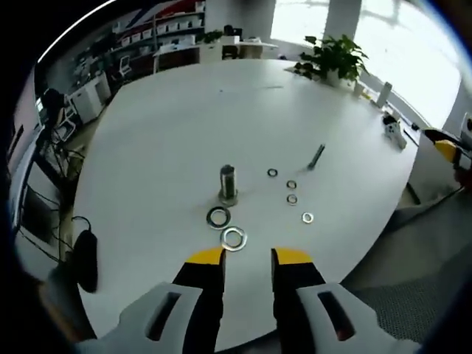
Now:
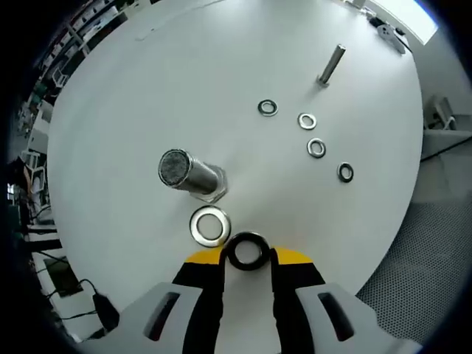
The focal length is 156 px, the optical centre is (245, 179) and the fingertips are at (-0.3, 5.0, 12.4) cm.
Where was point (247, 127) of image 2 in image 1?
[257, 179]
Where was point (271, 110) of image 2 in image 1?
[274, 175]
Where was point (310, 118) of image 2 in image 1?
[294, 183]
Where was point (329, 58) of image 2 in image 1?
[316, 152]
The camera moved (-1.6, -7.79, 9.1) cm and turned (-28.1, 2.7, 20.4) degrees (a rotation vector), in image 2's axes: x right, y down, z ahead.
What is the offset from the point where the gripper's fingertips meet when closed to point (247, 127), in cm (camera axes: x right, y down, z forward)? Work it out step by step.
Same point in image 1: (257, 179)
Lens distortion: small
With the camera's turn undone = (257, 179) rotated by (28.1, -2.7, -20.4) degrees = (235, 94)
Parallax in y = 94 - 127 = -33 px
Pixels from centre = 94 - 179 = -85 px
Depth = (focal length * move down - pixels from centre * move ahead) / parallax = (156 * (-7.79) - (-85) * 9.1) / (-33) = (-1215.24 - (-773.5)) / (-33) = -441.74 / (-33) = 13.4 cm
Right of the camera: about 0.1 cm
Down from the camera: about -4.7 cm
Offset = (right, down, depth) - fingertips = (0.1, -4.7, 13.4) - (-0.3, 5.0, 12.4) = (0.4, -9.7, 1.0) cm
Would the fingertips close on that exact spot? no
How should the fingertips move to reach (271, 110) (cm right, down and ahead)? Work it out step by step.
Same point in image 1: (274, 175)
Lens distortion: too large to triangulate
Depth: about 13.9 cm
Right of the camera: about 2.4 cm
Down from the camera: about -6.6 cm
Offset = (right, down, depth) - fingertips = (2.4, -6.6, 13.9) - (-0.3, 5.0, 12.4) = (2.7, -11.6, 1.5) cm
Would the fingertips close on that exact spot? no
